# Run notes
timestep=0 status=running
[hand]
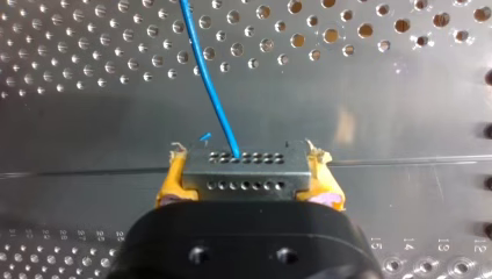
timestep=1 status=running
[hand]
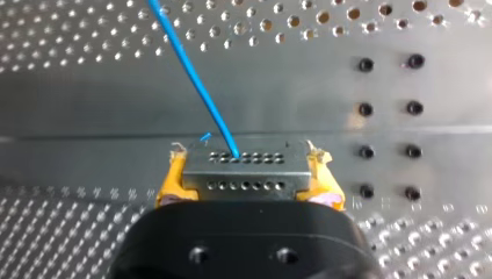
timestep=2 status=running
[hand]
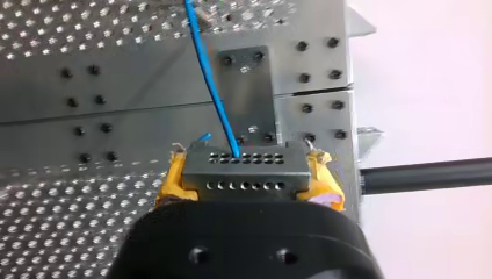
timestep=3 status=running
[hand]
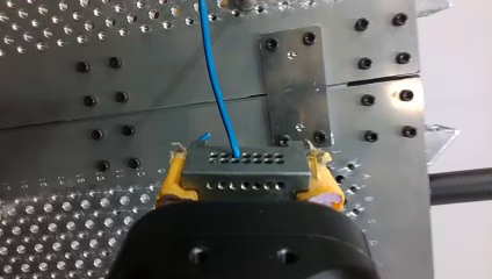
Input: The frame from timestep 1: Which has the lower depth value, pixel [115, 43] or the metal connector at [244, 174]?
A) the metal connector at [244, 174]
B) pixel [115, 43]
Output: A
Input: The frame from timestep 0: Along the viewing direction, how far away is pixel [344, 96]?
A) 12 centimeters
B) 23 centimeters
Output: B
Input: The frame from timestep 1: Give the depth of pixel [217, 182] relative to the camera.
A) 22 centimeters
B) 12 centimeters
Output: B
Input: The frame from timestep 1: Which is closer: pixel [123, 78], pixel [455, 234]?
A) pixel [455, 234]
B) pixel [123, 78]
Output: A
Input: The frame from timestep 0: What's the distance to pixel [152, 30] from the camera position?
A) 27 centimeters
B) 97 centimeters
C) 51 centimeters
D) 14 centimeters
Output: A
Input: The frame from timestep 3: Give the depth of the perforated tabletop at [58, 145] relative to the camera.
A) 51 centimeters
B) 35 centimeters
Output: B
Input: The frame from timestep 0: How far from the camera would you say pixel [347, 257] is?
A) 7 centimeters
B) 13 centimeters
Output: A
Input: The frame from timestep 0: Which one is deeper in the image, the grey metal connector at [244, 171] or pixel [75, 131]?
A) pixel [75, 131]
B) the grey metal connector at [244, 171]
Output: A
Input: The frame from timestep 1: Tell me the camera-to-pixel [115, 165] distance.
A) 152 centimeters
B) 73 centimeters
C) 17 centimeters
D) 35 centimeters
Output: D
